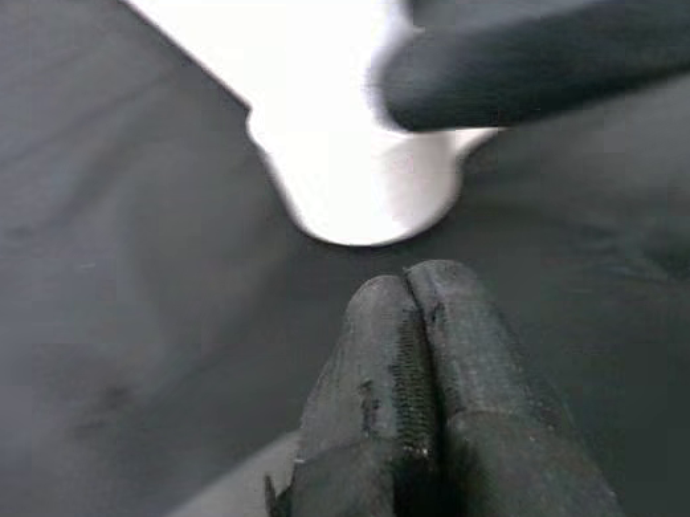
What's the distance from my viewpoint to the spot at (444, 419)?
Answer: roughly 2.5 inches
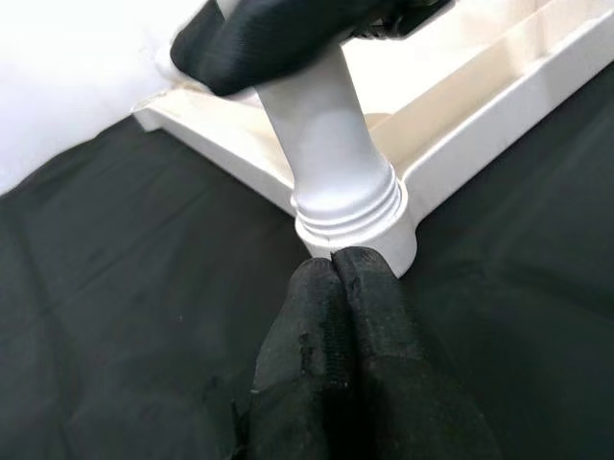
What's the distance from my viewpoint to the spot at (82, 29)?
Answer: roughly 23.2 inches
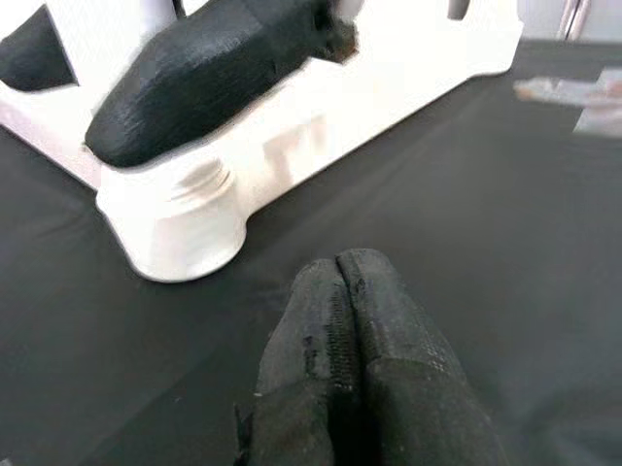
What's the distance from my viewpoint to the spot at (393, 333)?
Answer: roughly 2.4 inches
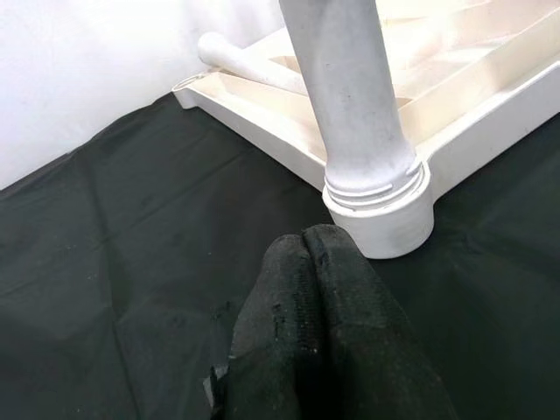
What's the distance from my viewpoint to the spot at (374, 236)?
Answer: roughly 6.8 inches
